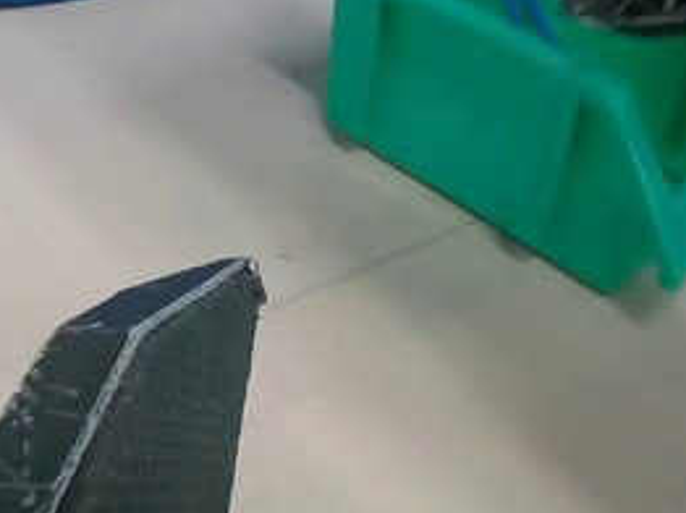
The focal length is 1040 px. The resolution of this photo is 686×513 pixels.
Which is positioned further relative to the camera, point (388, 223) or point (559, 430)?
point (388, 223)

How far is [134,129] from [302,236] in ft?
0.268

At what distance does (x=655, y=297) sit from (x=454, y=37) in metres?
0.108

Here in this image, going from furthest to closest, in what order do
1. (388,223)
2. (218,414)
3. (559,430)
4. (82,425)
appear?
(388,223) > (559,430) > (218,414) > (82,425)

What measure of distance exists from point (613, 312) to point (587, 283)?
0.015 metres

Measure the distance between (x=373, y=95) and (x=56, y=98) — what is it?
119mm

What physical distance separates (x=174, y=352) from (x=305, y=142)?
30.8 centimetres

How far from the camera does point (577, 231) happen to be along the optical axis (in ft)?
1.039

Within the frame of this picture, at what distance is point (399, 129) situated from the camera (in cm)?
35.6

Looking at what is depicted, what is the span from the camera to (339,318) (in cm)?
31.0

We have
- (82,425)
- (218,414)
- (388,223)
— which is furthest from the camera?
(388,223)

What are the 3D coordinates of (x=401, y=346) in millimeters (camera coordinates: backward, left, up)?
(-303, -18, -26)

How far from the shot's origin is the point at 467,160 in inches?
13.28

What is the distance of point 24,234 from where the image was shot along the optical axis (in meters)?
0.327

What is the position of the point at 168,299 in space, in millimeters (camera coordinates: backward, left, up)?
(-87, 14, -3)

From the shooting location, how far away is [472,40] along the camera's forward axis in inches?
11.88

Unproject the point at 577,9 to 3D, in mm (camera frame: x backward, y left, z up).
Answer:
(-317, -74, 78)

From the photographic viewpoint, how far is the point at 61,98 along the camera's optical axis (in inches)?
15.45

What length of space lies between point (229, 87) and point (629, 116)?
0.188 metres

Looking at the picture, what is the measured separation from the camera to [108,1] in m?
0.455

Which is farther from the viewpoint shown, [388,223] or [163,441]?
[388,223]

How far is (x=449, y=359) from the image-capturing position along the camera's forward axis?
0.982 feet
